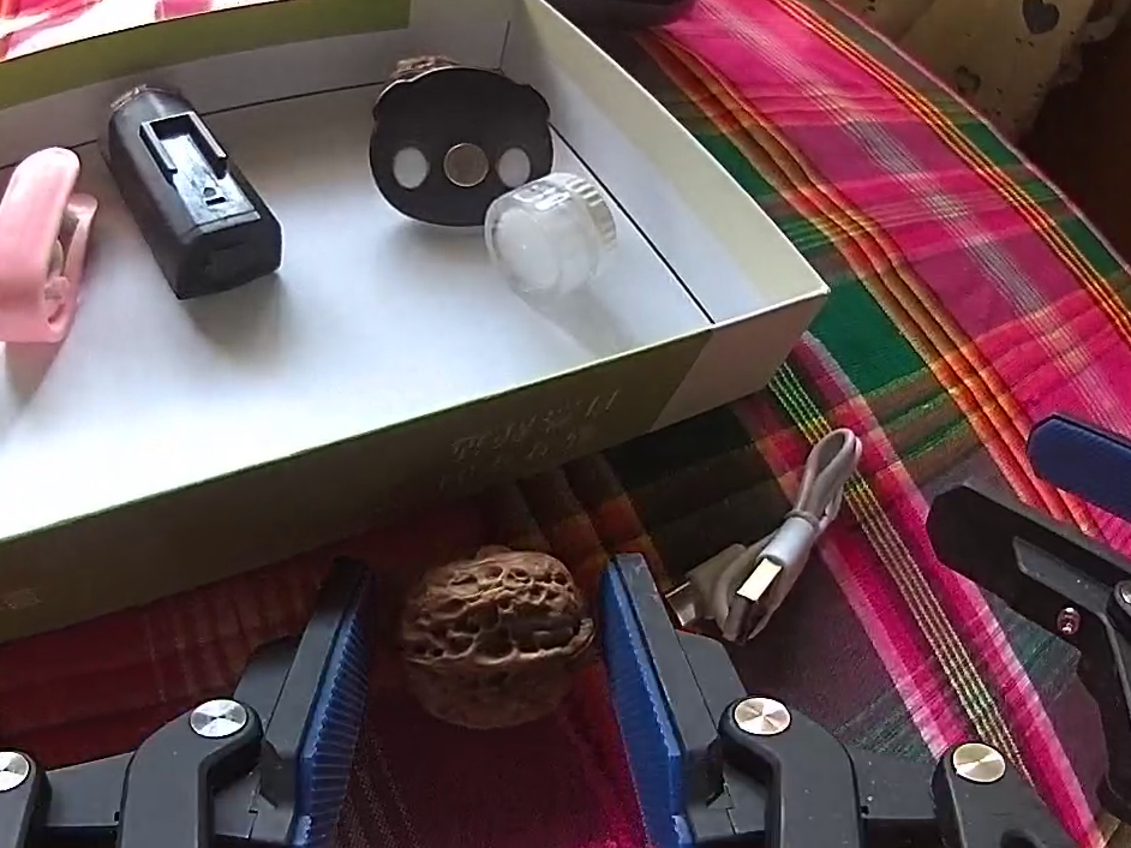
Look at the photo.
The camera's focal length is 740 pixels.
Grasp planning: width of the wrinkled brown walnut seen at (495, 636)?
2.9 cm.
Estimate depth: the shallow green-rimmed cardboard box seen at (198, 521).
10.3 cm.
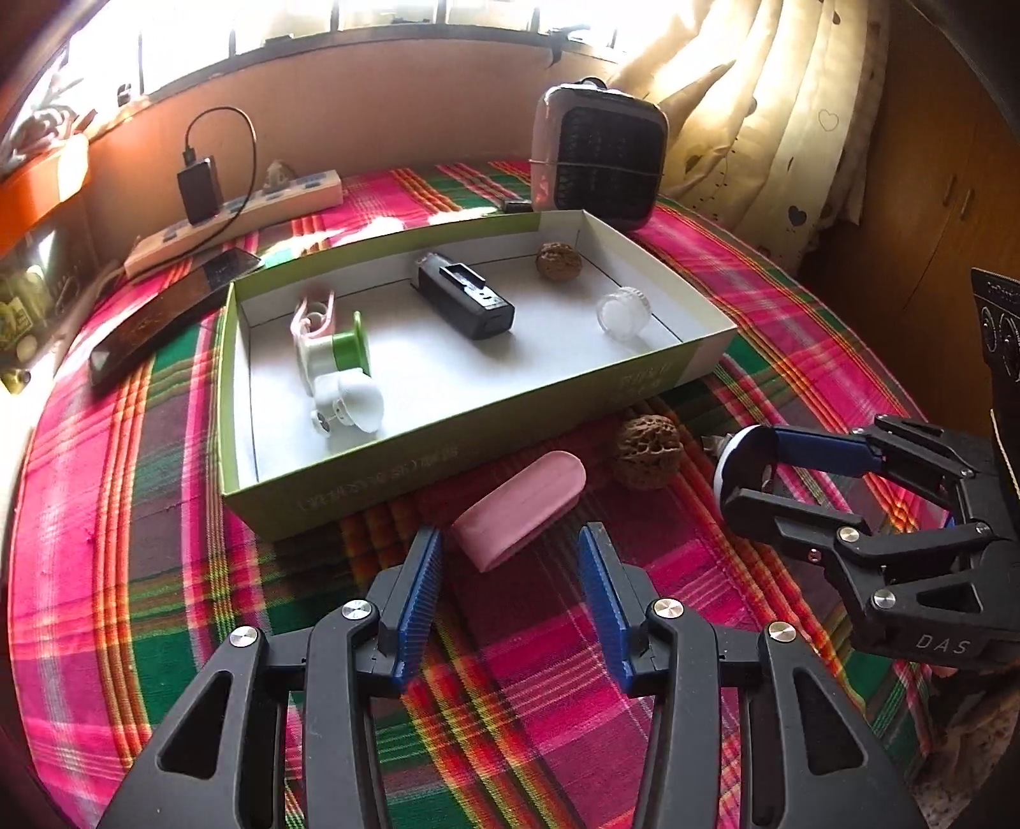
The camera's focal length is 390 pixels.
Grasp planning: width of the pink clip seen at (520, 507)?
2.0 cm.
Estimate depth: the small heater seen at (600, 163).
25.8 cm.
